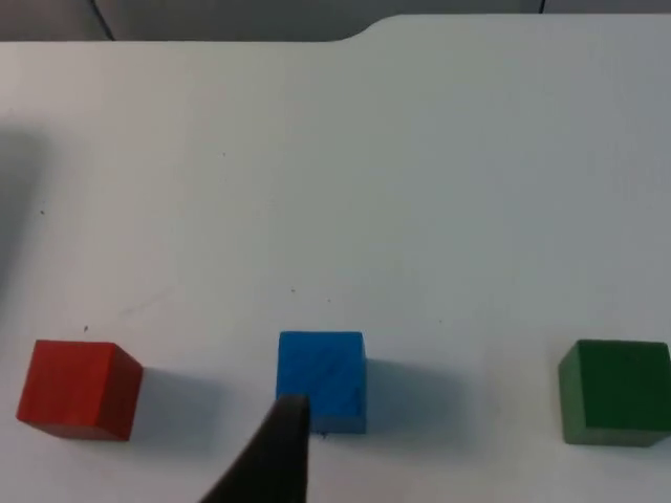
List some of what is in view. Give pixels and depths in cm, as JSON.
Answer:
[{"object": "green cube", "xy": [615, 391], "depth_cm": 34.8}]

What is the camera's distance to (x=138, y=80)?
0.550 metres

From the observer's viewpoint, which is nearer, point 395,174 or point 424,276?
point 424,276

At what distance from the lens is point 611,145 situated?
0.477 m

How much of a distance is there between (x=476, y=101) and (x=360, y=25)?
0.537ft

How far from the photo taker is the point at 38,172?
515 mm

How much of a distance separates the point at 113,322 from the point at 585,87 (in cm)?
39.7

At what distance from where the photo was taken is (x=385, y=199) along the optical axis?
475 mm

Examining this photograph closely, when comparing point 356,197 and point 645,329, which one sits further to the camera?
point 356,197

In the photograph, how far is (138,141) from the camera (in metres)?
0.520

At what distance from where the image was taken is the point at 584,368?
35.6 centimetres

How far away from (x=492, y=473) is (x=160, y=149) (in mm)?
345

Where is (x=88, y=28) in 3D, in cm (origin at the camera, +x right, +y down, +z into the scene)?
(-24.2, -23.7, 63.4)

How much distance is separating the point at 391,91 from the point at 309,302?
0.194 metres

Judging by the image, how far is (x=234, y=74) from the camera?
1.781ft

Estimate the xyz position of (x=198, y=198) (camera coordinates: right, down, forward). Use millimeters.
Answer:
(-104, -55, 490)

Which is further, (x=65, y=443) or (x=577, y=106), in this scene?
(x=577, y=106)

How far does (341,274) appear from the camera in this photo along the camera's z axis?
1.478 feet
